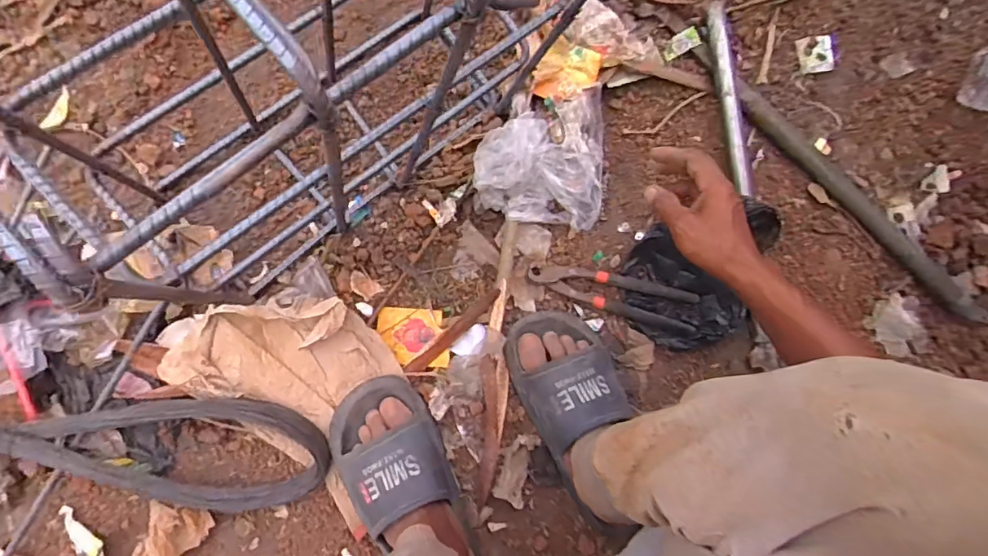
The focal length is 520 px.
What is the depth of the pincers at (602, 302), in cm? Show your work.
Edges: (527, 278), (696, 327)
Real size ≈ 22.0 cm
Apparent size = √((696 − 527)² + (327 − 278)²) = 176 px
Distance from the camera = focal length × real size / apparent size = 520 × 22.0 / 176 = 65.0 cm
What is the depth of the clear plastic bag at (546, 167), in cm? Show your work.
Edges: (588, 88), (588, 230)
Real size ≈ 16.8 cm
Apparent size = 230 − 88 = 142 px
Distance from the camera = focal length × real size / apparent size = 520 × 16.8 / 142 = 61.5 cm
